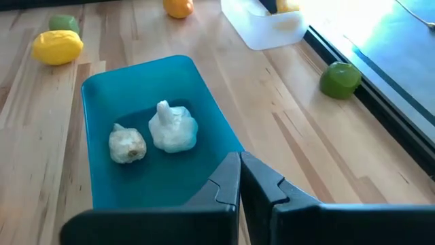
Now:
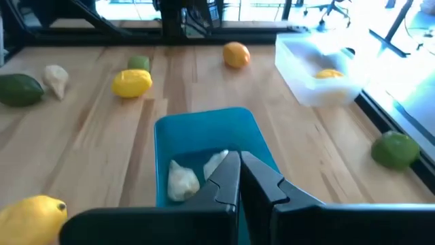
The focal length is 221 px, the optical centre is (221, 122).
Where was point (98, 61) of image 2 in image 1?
[13, 27]
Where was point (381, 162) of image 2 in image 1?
[329, 94]
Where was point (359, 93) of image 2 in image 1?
[307, 29]
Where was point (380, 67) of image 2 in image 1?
[337, 11]
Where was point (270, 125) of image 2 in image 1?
[219, 73]
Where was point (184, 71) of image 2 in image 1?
[122, 28]
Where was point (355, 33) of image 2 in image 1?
out of view
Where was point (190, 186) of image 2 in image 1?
[134, 145]
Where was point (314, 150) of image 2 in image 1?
[265, 91]
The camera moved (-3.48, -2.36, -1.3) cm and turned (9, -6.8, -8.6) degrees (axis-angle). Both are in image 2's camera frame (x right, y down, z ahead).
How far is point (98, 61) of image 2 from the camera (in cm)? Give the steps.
In image 1: (13, 27)
Lens distortion: small
Without the rotation = (13, 27) rotated by (-9, 6.8, 8.6) degrees = (79, 49)
Shift in x = 79 - 98 = -19 px
Pixels from centre = 79 - 221 = -142 px
Depth = (focal length · move right - pixels from centre · move ahead) / shift = (221 · (-3.48) - (-142) · (-1.3)) / (-19) = (-769.08 - 184.6) / (-19) = -953.68 / (-19) = 50.2 cm
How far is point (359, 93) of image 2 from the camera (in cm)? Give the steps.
In image 1: (307, 29)
Lens distortion: small
Without the rotation = (307, 29) rotated by (-9, 6.8, 8.6) degrees = (344, 79)
Shift in x = 344 - 359 = -15 px
Pixels from centre = 344 - 221 = 123 px
Depth = (focal length · move right - pixels from centre · move ahead) / shift = (221 · (-3.48) - 123 · (-1.3)) / (-15) = (-769.08 - (-159.9)) / (-15) = -609.18 / (-15) = 40.6 cm
